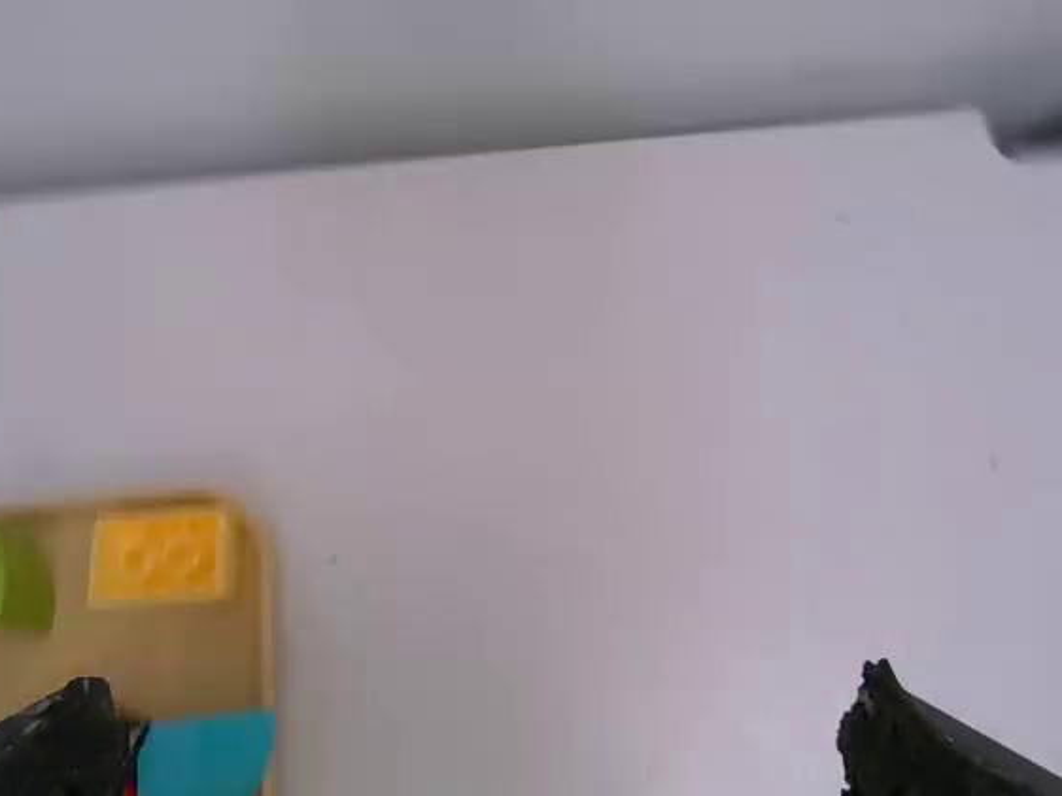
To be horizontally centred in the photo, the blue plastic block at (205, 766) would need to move right.
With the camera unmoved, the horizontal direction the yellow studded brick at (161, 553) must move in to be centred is right.
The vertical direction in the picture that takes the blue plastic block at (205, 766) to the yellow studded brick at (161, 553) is up.
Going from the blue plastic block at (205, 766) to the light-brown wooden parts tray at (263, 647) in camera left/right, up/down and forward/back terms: 0.8 centimeters to the right, 2.8 centimeters up and 3.9 centimeters forward.
